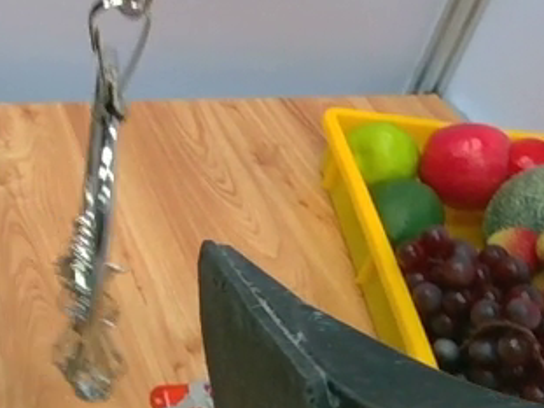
From where this photo was taken, how far away is pixel <488, 293>? -> Approximately 0.554 metres.
How far away from the viewer does pixel <224, 42> sit? -> Approximately 0.851 metres.
How far is pixel <53, 405> from where the picture was taken? -> Approximately 0.480 metres.
Depth-wise, how much farther is pixel <289, 83> than pixel <322, 286>? -> Approximately 0.279 metres.
hey which is further back, pixel <543, 218> or pixel <516, 21> -> Pixel <516, 21>.
